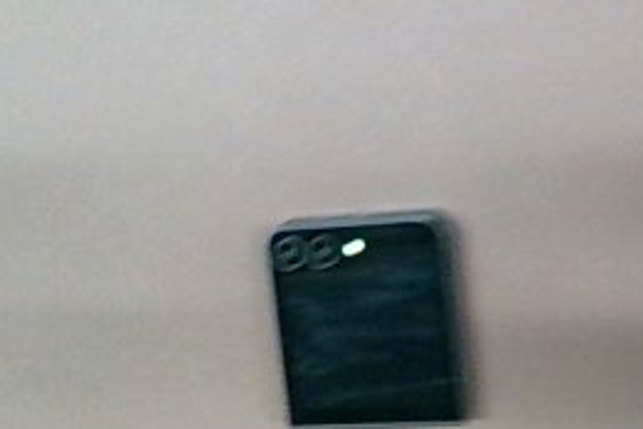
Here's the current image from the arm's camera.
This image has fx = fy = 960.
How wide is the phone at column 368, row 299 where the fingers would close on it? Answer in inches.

3 in

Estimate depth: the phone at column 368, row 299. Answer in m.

0.38 m

